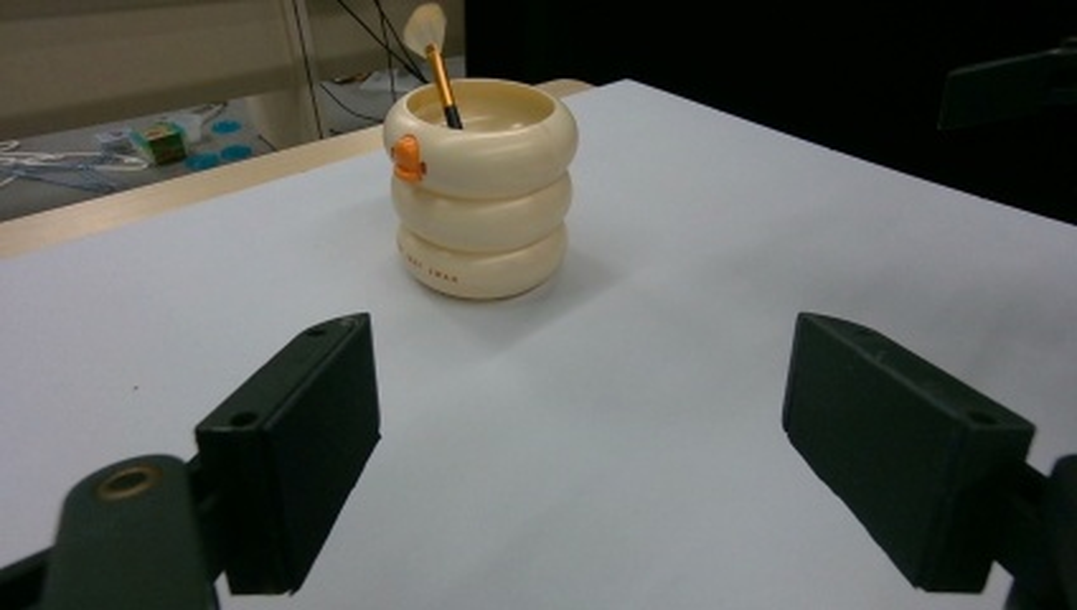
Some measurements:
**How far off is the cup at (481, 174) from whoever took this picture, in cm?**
26.2

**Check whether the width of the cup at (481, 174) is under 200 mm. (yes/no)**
yes

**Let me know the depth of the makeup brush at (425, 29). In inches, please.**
11.8

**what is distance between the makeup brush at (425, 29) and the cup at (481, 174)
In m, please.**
0.103

